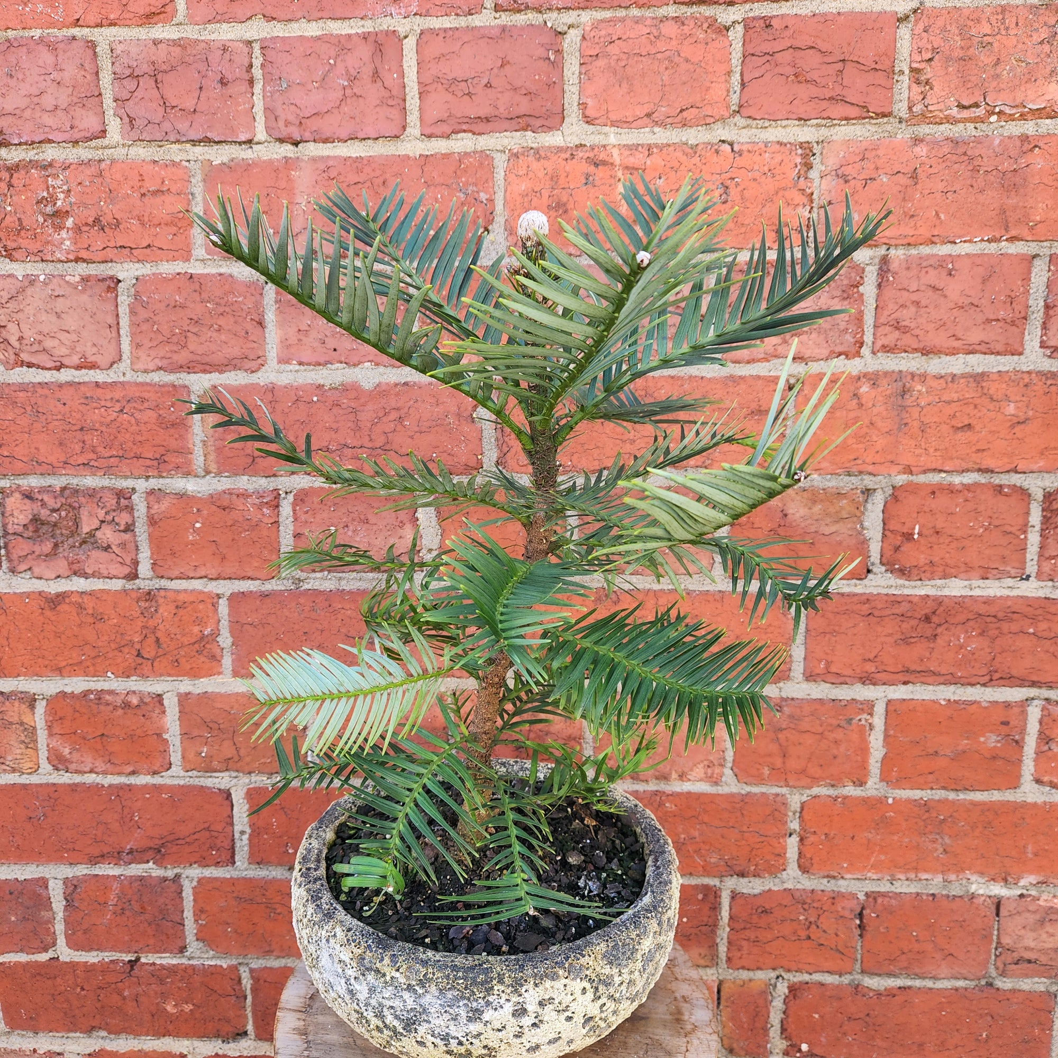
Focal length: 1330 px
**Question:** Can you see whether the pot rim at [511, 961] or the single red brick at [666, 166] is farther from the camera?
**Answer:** The single red brick.

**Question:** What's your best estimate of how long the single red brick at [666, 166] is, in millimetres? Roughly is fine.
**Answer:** 243mm, roughly.

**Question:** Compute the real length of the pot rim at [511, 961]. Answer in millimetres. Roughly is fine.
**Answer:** Around 241mm long.

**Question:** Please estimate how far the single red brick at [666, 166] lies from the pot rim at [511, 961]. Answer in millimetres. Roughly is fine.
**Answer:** That's roughly 621mm.

